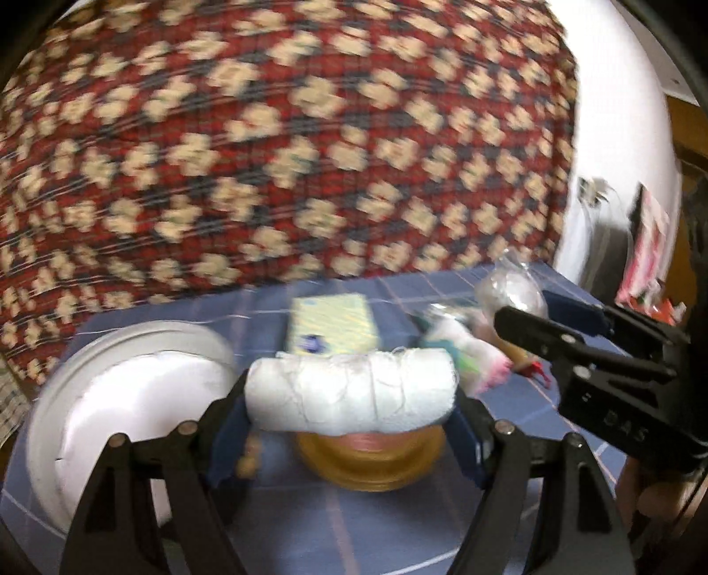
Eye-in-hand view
### Which is nearer to the camera, would you say: the spot at pixel 238,325 or the round gold-coloured tin at 371,460?
round gold-coloured tin at 371,460

### What is the distance between the camera and the spot at pixel 386,212, in centimetres? Digits only.
47.7

### Along the optical axis, what's the offset from the blue checked sheet at 398,531 to the spot at pixel 481,347, in centimetres? Digits only.
12.5

### The spot at pixel 525,361 farther than the spot at pixel 267,475 by, in centimetres? Digits only.
5.5

